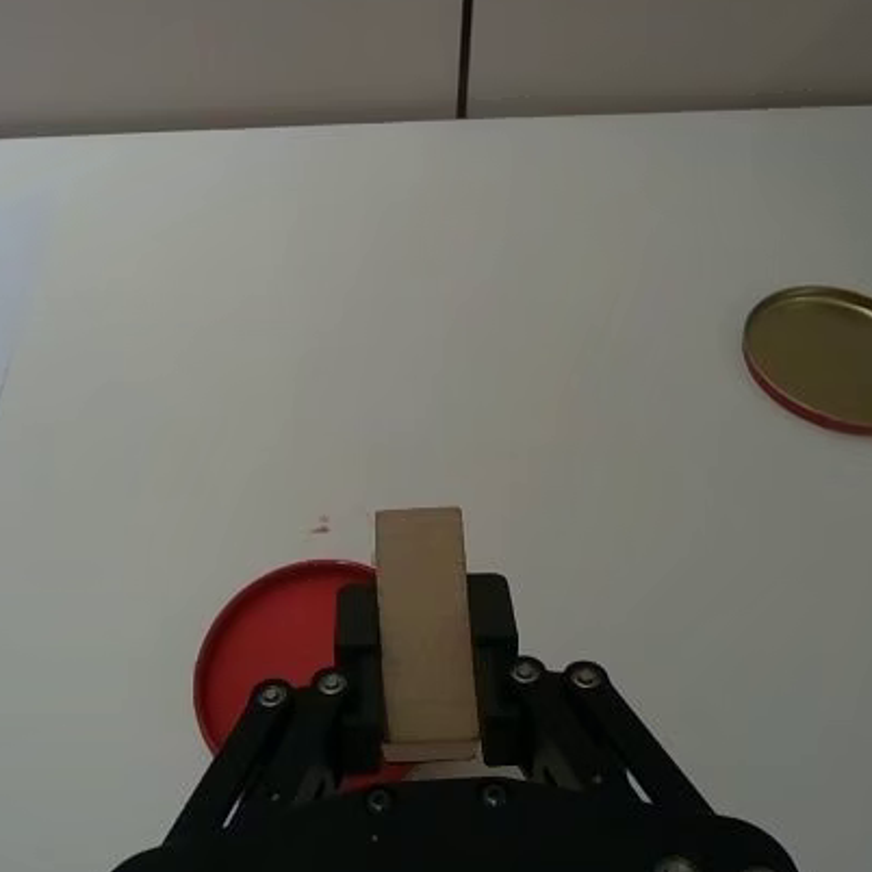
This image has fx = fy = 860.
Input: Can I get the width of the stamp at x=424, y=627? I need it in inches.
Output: 0.7 in.
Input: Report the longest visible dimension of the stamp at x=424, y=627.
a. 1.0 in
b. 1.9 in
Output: b
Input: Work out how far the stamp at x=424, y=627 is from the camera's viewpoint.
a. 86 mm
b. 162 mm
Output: b
